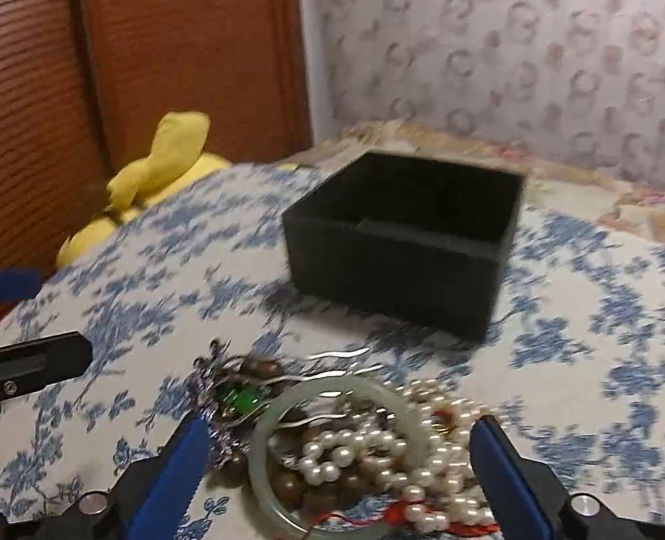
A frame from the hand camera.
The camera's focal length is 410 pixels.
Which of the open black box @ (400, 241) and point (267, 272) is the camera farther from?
Point (267, 272) is farther.
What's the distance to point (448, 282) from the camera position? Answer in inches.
About 8.0 inches.
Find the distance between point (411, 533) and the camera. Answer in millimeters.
Maybe 132 millimeters.
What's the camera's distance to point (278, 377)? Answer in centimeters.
18.2 centimeters, roughly.
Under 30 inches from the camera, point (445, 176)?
yes
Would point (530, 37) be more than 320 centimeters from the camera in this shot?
no
